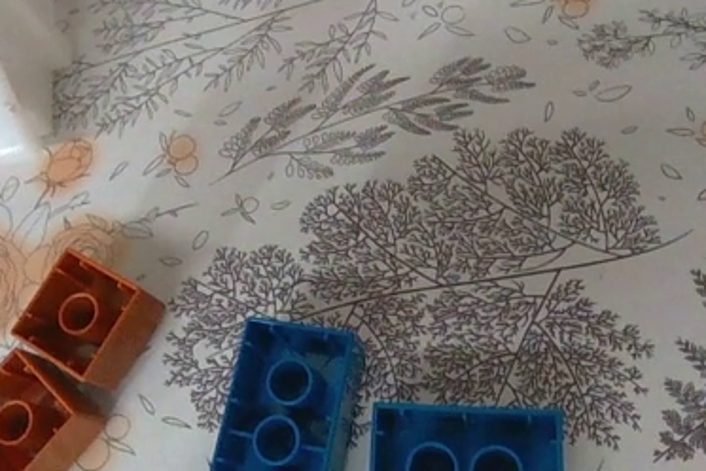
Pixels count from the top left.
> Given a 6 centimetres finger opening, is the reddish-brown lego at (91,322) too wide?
no
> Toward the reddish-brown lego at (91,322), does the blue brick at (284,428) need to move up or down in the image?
up
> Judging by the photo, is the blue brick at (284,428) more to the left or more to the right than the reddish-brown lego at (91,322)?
right
